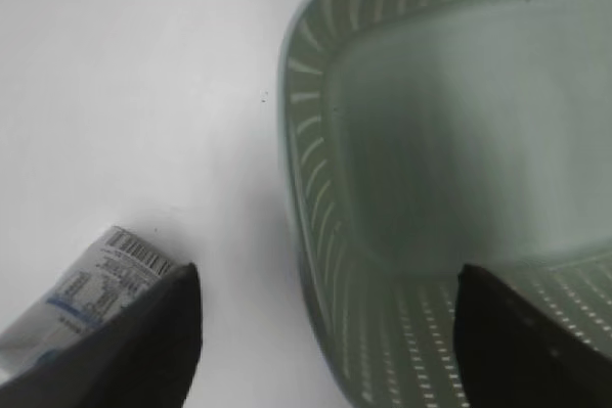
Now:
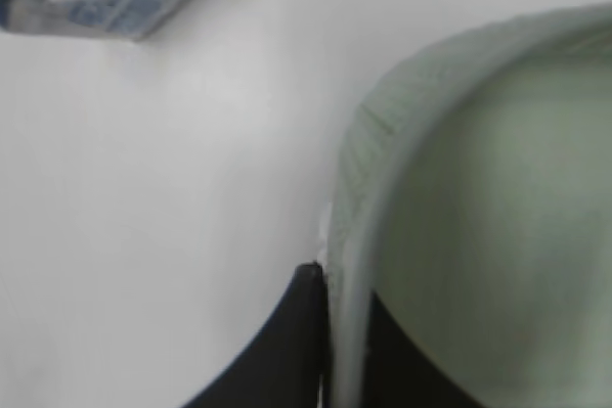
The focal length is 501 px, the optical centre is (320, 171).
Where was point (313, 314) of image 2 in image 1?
on the gripper
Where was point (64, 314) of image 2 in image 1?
out of view
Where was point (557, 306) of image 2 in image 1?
out of view
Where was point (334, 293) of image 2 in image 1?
on the gripper
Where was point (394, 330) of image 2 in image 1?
on the gripper
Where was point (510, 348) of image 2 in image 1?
out of view
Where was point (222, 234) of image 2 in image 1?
out of view
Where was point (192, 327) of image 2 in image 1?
out of view
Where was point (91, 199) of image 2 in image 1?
out of view
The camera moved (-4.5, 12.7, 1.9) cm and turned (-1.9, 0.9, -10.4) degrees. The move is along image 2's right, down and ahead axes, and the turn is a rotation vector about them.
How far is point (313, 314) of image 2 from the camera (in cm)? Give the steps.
Same point in image 1: it moves with the camera, so can't triangulate
Depth by eye ≈ 9.4 cm
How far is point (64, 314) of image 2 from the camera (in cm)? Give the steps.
Same point in image 1: out of view, so can't triangulate
Depth by eye ≈ 25.4 cm
